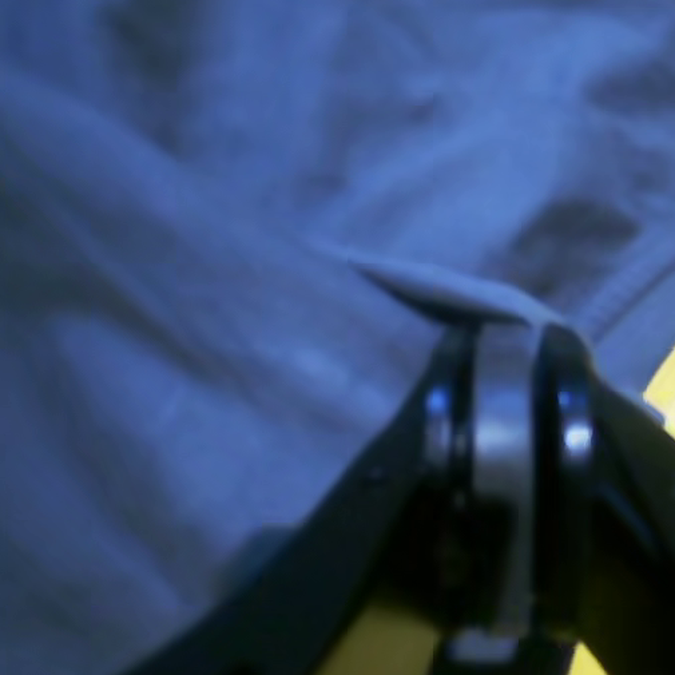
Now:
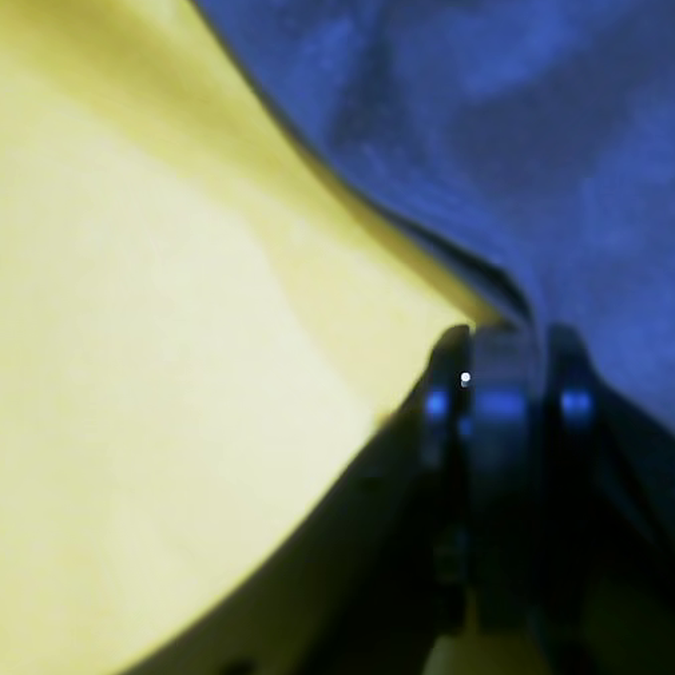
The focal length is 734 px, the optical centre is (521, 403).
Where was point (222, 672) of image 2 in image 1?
on the gripper
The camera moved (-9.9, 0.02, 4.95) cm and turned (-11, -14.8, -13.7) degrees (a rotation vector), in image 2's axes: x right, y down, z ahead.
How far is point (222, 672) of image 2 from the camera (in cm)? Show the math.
In image 1: it moves with the camera, so can't triangulate
Depth by eye: about 5.6 cm
